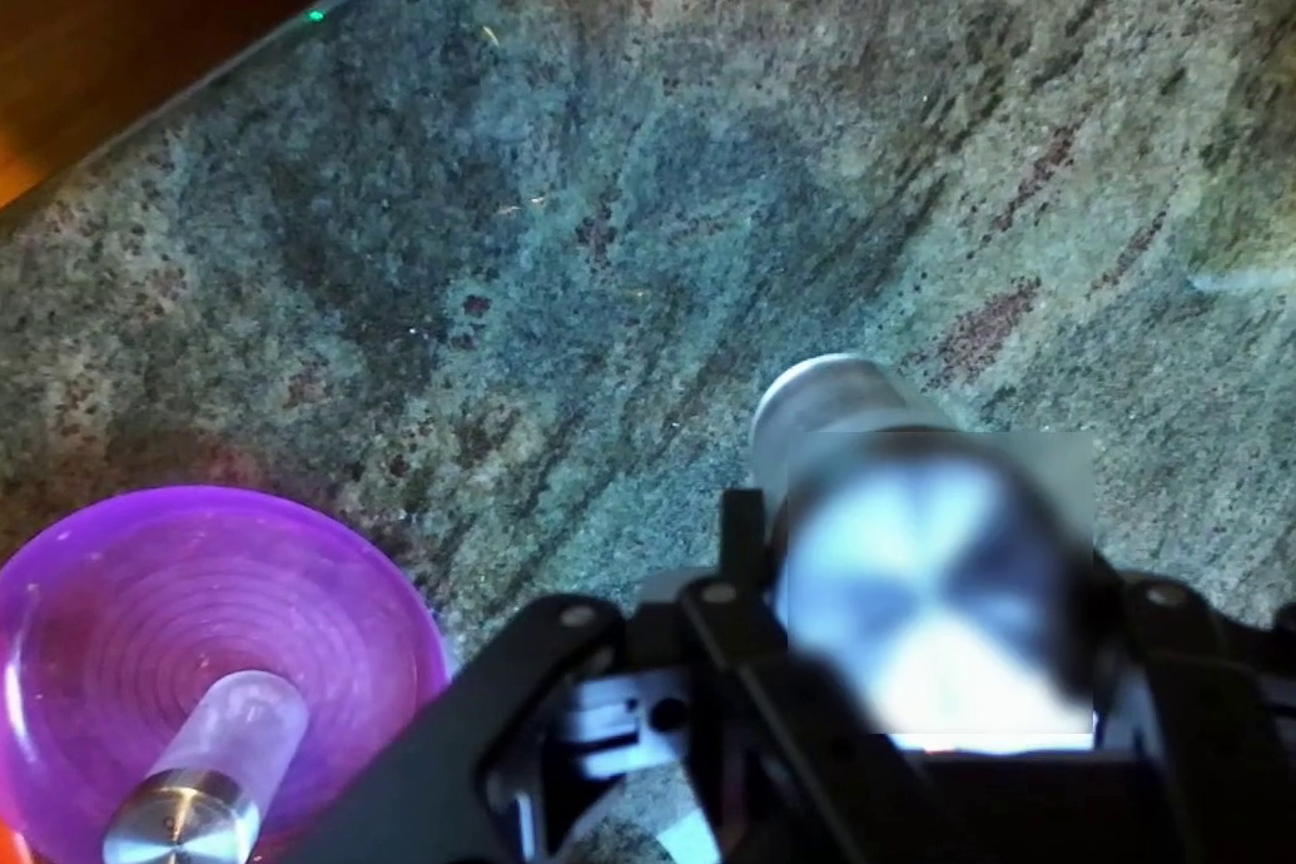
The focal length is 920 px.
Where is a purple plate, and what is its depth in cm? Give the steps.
Location: (205, 582)
Edges: (17, 829), (333, 519)
Size in pixels = sqrt((333 - 17)^2 + (829 - 519)^2) = 443 px
Physical size: about 18.0 cm
Distance from the camera = focal length * physical size / size in pixels = 920 * 18.0 / 443 = 37.4 cm
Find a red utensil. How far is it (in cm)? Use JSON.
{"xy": [3, 853], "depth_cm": 38.6}
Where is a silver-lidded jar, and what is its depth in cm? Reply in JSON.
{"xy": [205, 786], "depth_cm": 31.0}
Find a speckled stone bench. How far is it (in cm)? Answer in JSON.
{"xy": [604, 263], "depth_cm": 38.0}
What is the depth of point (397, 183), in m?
0.36
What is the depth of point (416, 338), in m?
0.37
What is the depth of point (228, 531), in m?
0.37
